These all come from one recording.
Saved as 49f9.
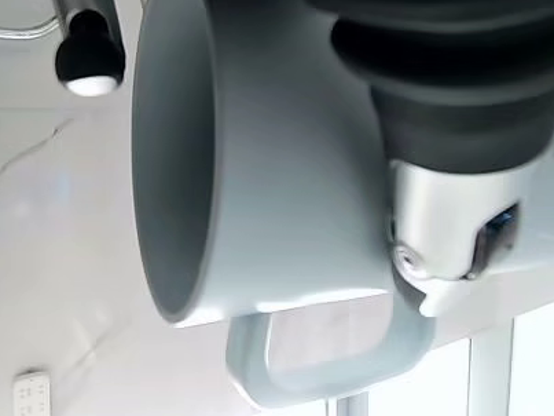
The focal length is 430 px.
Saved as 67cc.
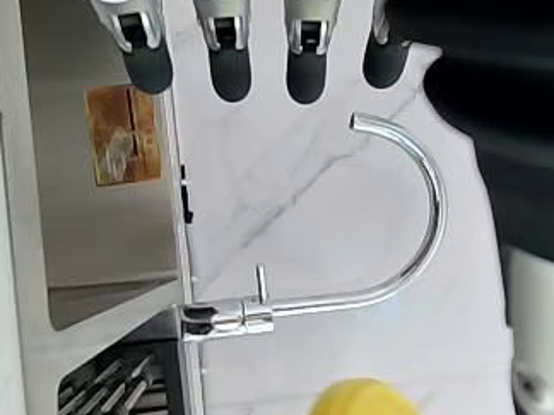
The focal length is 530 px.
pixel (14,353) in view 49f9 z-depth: 33 inches
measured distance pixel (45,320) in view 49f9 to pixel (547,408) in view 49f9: 83 inches
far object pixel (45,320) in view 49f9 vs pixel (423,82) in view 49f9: pixel (45,320) in view 49f9
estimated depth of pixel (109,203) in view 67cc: 24 inches
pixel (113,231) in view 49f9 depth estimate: 37 inches
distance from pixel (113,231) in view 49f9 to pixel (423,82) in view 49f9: 38 inches
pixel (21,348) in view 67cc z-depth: 9 inches
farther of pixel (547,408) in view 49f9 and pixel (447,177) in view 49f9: pixel (547,408) in view 49f9
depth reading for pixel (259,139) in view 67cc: 29 inches
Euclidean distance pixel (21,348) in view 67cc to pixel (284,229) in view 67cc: 20 inches
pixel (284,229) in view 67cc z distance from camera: 29 inches
